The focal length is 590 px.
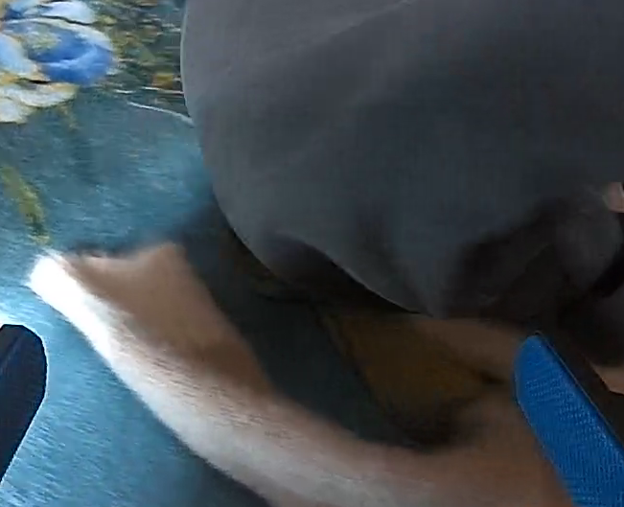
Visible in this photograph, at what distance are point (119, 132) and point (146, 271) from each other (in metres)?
0.10

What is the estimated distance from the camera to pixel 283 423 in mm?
184

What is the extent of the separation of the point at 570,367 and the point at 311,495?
0.11 m

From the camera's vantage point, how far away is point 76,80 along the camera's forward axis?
0.31 meters

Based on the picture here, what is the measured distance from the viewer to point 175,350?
0.21 metres

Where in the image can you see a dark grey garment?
(434, 103)

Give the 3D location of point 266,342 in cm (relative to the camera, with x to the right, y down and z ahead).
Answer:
(-1.8, 3.7, 24.9)

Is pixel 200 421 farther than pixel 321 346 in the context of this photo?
No

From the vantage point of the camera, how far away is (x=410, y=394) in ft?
0.81

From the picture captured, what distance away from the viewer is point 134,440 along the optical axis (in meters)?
0.18

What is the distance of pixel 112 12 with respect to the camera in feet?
1.26

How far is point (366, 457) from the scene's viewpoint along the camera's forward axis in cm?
18.1

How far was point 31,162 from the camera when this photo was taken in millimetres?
246

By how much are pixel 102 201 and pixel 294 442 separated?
14.0 centimetres

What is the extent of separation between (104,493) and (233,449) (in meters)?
0.04

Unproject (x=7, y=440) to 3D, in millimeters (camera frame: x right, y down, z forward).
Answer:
(-50, 33, 89)

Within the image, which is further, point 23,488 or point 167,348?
point 167,348

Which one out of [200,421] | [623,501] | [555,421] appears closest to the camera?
[623,501]
